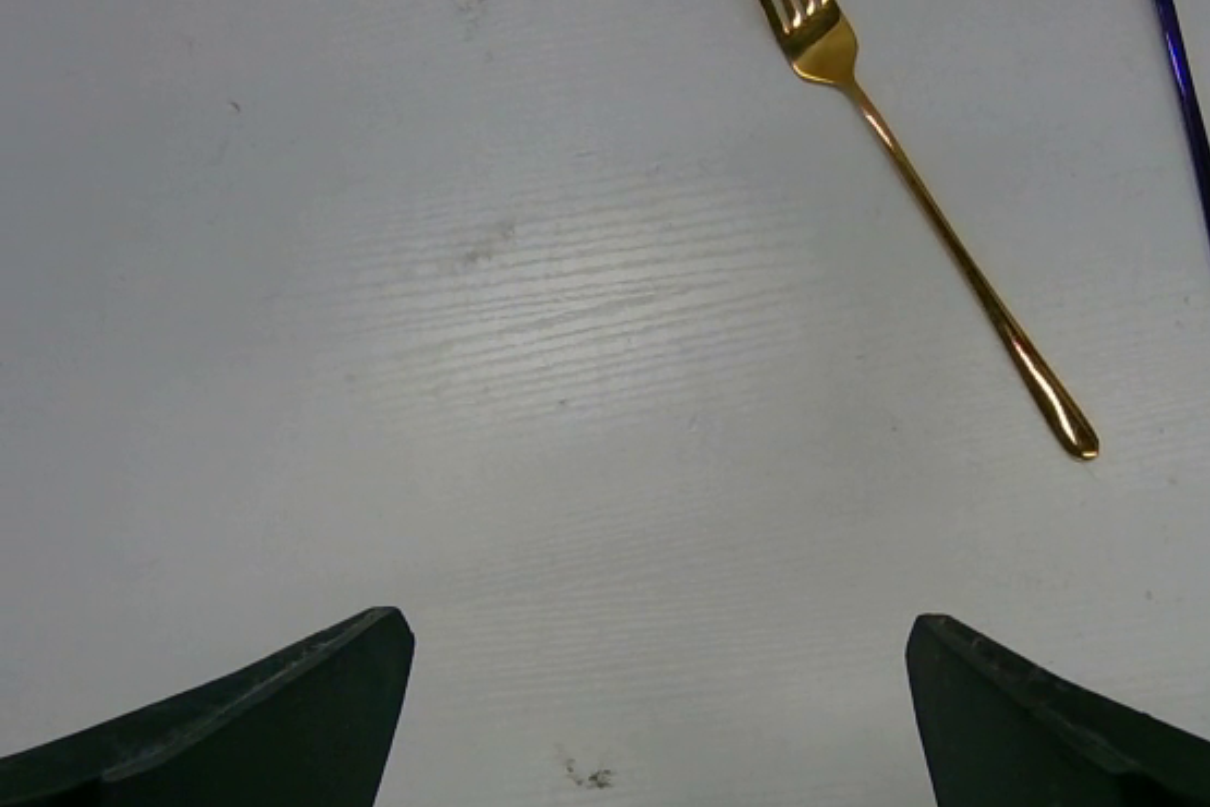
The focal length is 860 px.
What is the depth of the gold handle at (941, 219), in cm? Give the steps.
Actual size: about 14.8 cm
Opposite edges: (856, 83), (1091, 458)
Size in the image = sqrt((1091 - 856)^2 + (458 - 83)^2) = 443 px
Depth = focal length * actual size / size in the image = 860 * 14.8 / 443 = 28.7 cm
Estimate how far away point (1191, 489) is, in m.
0.28
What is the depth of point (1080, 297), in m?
0.28
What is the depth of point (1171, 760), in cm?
8.2
